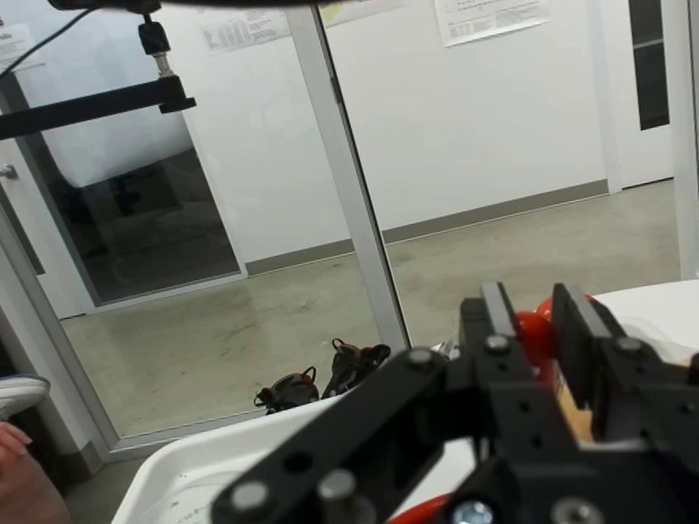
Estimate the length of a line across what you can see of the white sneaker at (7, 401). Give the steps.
Real size ≈ 7.7 cm
Opposite edges: (3, 378), (11, 416)
Size in pixels = √((11 - 3)² + (416 - 378)²) = 39 px
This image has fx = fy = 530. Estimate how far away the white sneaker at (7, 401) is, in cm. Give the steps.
Distance from the camera = focal length · real size / size in pixels = 530 · 7.7 / 39 = 104.6 cm
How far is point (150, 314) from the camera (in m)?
2.667
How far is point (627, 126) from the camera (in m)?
2.653
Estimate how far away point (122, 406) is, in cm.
189.8
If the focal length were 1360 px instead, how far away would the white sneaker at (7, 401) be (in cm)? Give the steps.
Distance from the camera = focal length · real size / size in pixels = 1360 · 7.7 / 39 = 268.5 cm
